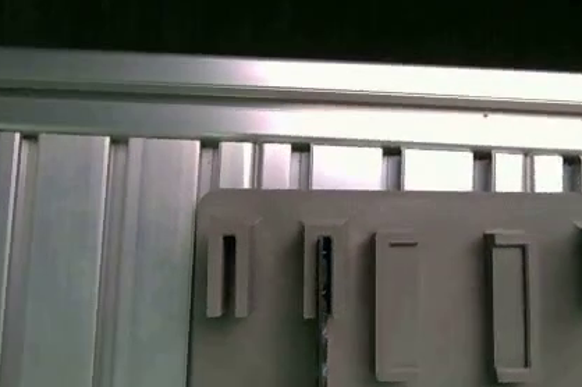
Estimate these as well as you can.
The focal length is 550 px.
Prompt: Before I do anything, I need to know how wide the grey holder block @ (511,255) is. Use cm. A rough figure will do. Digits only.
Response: 2

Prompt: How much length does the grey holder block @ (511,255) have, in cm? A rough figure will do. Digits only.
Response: 6

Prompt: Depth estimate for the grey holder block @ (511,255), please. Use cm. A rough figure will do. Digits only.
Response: 22

